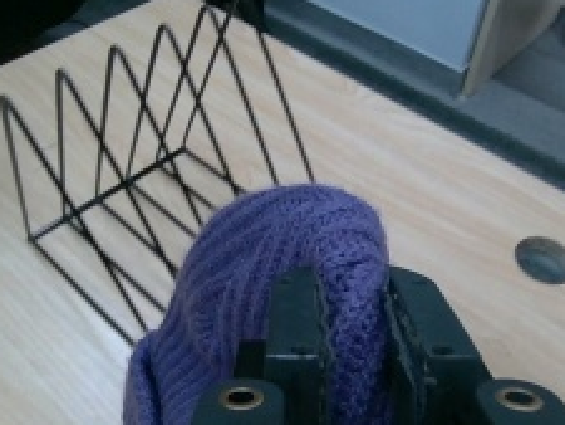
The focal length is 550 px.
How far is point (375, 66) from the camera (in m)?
1.64
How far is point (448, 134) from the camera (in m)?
0.53
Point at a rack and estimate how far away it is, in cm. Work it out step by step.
Position in the image: (139, 172)
Endpoints: (26, 236), (294, 121)
Size in the image = √((294 - 26)² + (236 - 121)²) = 292 px
Actual size ≈ 26.1 cm
Distance from the camera = focal length · actual size / size in the image = 550 · 26.1 / 292 = 49.2 cm
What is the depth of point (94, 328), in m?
0.38
